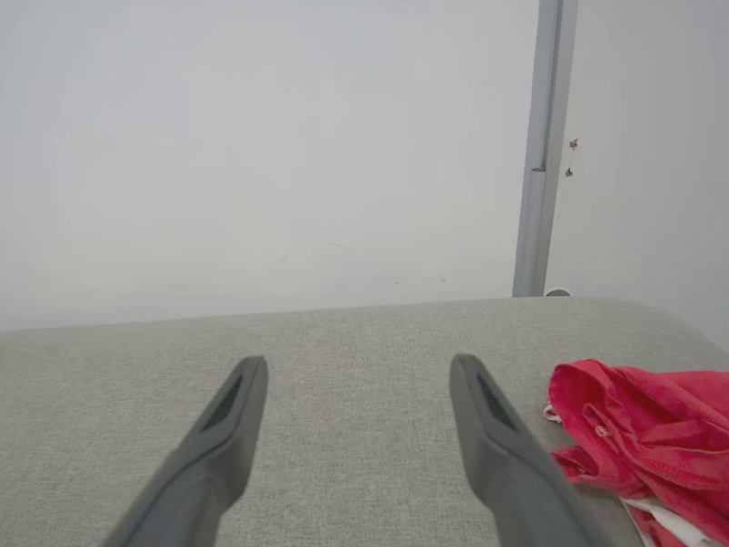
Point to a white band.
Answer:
(695, 536)

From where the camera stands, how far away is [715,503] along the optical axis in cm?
20.3

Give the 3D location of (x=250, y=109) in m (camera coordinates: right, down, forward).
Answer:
(-0.139, -0.201, 0.553)

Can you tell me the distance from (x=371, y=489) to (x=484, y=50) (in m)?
0.498

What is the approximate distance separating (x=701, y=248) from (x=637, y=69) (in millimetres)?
285

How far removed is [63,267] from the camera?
0.618 metres

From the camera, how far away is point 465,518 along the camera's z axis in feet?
0.783

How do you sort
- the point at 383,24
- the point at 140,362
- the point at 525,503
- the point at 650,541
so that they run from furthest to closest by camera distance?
the point at 383,24 → the point at 140,362 → the point at 650,541 → the point at 525,503

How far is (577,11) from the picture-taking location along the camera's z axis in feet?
1.723

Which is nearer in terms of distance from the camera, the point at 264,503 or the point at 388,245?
the point at 264,503

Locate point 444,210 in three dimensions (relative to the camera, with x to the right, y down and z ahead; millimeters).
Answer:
(109, -84, 615)

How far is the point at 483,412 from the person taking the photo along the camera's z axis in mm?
90

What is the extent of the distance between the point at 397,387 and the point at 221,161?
391 millimetres

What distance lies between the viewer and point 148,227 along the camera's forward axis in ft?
1.984

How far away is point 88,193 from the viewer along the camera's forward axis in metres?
0.580

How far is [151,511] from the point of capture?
0.063 m

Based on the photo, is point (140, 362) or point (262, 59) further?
point (262, 59)

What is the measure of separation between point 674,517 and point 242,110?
1.812 feet
